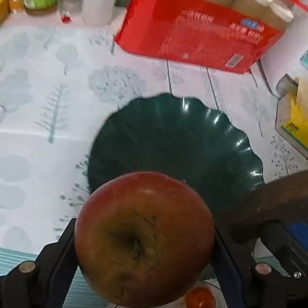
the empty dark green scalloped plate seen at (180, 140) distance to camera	30cm
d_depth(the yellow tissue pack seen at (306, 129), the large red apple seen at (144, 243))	28cm
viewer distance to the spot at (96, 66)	33cm
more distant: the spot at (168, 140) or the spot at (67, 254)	the spot at (168, 140)
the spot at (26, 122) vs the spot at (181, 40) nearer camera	the spot at (26, 122)
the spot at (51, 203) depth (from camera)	22cm
